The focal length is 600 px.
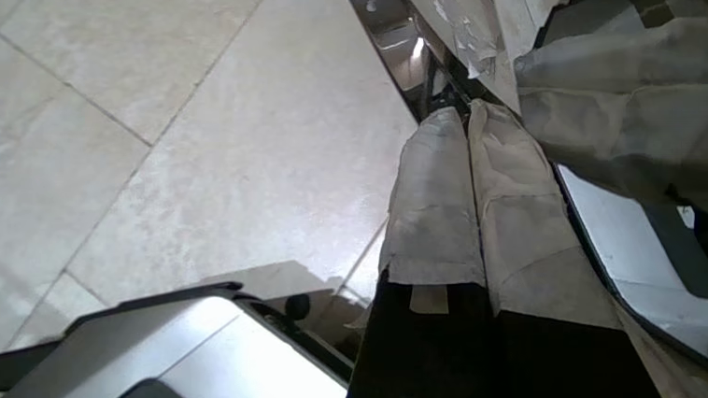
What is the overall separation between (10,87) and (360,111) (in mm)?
571

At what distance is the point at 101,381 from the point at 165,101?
0.463 m

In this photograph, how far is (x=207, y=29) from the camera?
3.026 ft

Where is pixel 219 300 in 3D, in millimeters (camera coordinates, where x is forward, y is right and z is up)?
(579, -120, -91)

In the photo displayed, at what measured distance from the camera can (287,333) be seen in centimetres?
57.1

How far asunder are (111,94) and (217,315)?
52.0cm

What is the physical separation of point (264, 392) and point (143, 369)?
0.115 metres

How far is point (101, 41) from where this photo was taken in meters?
0.971

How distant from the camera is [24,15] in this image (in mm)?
1018

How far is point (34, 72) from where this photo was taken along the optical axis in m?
0.996

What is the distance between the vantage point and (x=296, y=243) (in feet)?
2.745

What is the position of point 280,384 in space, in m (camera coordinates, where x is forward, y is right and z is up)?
(0.544, -0.060, -0.157)

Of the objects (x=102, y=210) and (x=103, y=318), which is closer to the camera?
(x=103, y=318)

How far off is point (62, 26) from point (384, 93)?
1.769 ft

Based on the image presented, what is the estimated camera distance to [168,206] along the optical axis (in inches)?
35.34

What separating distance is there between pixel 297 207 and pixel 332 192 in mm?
51

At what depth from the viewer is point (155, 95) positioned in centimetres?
93.0

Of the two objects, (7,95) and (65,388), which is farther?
(7,95)

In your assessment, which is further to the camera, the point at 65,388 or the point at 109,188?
the point at 109,188

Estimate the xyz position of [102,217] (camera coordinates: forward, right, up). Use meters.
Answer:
(0.926, -0.359, -0.024)

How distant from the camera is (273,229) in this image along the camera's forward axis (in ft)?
2.783
